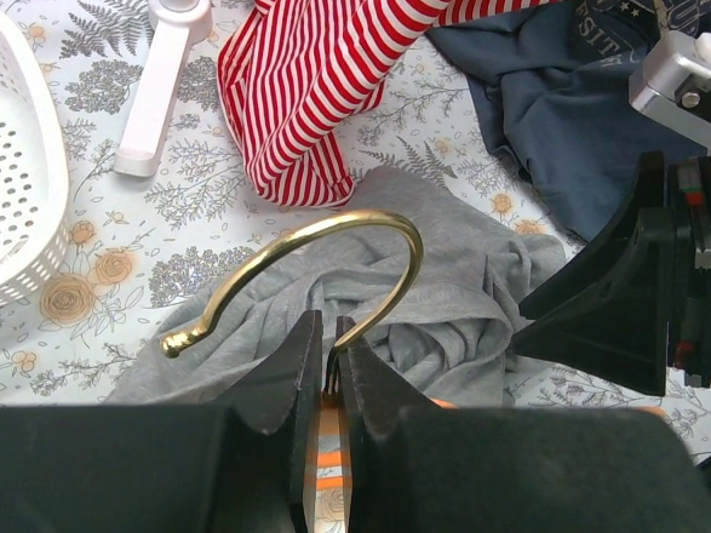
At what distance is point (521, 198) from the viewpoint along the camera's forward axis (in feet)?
1.554

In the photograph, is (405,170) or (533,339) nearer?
(533,339)

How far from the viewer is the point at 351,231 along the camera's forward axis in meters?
0.394

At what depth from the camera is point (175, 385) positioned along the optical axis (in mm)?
333

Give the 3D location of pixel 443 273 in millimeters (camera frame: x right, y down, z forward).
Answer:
(69, 5, 378)

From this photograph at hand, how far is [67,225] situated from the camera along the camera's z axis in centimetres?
35.2

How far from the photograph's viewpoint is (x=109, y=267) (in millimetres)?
366

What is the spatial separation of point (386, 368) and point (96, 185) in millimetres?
373

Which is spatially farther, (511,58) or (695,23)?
(511,58)

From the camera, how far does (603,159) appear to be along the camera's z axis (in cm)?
45.7

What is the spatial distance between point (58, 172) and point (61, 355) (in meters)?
0.136

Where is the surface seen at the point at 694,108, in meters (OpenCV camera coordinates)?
(0.126, -0.059, 0.181)

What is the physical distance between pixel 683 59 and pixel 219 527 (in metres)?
0.210

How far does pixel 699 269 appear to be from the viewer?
0.662 ft

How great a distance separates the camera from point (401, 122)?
473 mm

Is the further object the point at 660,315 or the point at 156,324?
the point at 156,324

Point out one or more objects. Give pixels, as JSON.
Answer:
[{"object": "hanger", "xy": [361, 217]}]

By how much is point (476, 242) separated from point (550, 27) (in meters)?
0.258
